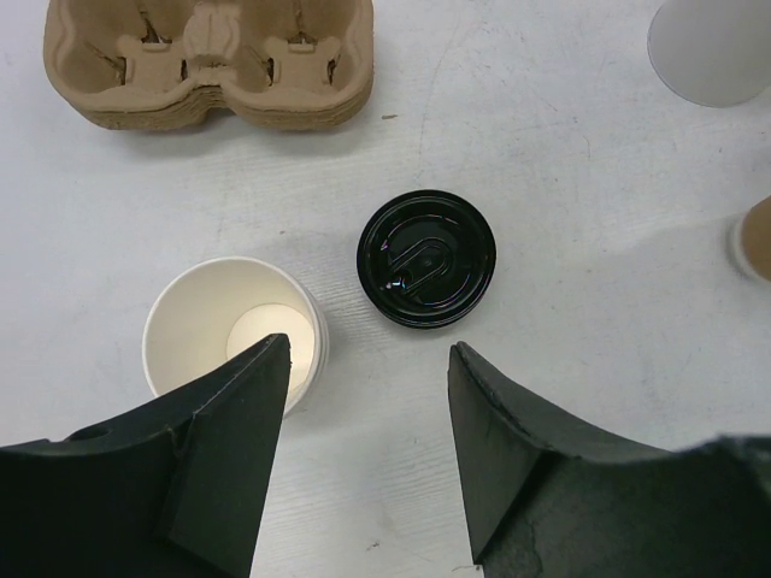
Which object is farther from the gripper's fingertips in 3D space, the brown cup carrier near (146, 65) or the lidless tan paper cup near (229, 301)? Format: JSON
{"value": "brown cup carrier"}

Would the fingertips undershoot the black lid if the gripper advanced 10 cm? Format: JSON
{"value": true}

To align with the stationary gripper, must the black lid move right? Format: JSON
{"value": false}

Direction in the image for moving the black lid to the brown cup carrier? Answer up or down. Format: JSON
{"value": "up"}

